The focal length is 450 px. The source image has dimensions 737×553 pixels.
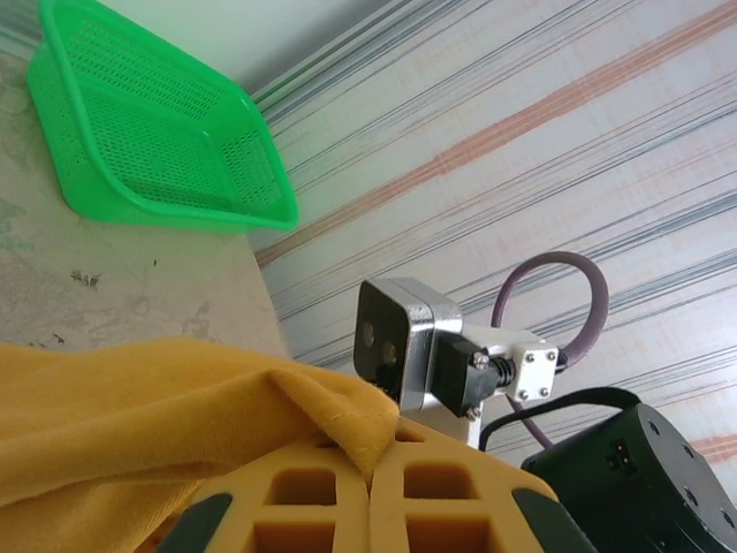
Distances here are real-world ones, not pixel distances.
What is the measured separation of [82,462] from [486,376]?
12.7 centimetres

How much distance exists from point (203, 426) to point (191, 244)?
1.926 ft

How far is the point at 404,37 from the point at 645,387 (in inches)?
25.50

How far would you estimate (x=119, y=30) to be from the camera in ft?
1.752

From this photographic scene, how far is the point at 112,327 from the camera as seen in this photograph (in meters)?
0.464

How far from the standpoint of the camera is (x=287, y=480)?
0.072 metres

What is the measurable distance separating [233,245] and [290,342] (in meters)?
0.212

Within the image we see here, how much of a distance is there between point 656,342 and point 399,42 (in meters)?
0.604

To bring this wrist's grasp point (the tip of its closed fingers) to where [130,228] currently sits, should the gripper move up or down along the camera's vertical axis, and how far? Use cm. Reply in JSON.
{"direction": "up", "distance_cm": 8.9}

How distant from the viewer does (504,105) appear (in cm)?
68.3

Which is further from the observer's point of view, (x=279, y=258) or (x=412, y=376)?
(x=279, y=258)

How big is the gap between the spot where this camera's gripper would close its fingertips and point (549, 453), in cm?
13.3

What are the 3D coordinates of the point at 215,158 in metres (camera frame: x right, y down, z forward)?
(-0.251, -0.195, 0.760)

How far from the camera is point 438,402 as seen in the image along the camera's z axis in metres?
0.173

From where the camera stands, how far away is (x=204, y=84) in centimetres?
67.9

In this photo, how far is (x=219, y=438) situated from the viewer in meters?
0.085

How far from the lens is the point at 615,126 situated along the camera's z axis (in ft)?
2.070

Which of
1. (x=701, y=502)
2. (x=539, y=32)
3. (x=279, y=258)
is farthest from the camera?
(x=279, y=258)

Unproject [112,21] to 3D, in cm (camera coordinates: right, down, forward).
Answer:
(-29.5, -29.5, 52.0)

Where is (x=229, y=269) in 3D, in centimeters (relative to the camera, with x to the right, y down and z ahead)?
(-20.5, -0.7, 68.5)

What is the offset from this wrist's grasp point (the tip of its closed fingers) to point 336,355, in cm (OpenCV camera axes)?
(-4.8, 10.9, 69.5)

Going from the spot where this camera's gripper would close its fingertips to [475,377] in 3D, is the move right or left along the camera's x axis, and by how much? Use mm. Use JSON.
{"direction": "right", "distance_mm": 39}

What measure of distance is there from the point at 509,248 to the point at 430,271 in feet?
0.421

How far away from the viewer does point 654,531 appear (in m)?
0.154

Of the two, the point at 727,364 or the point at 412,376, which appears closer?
the point at 412,376

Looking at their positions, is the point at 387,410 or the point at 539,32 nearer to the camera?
the point at 387,410

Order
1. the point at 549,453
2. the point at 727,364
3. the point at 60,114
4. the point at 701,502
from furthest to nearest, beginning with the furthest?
the point at 727,364
the point at 60,114
the point at 549,453
the point at 701,502
